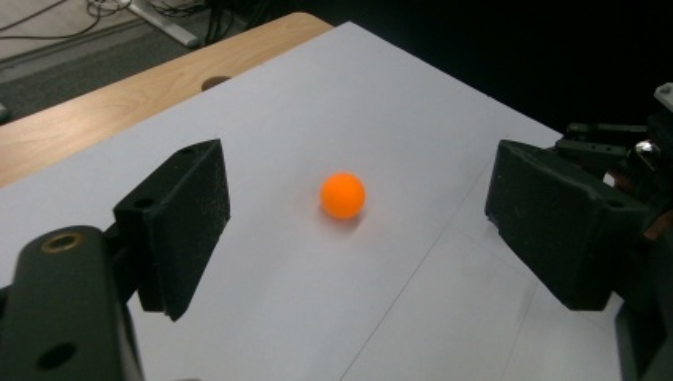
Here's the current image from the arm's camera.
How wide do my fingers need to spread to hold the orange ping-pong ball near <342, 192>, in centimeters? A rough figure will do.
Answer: The orange ping-pong ball near <342, 192>: about 4 cm.
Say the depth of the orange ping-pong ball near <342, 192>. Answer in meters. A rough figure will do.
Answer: 0.29 m or so.
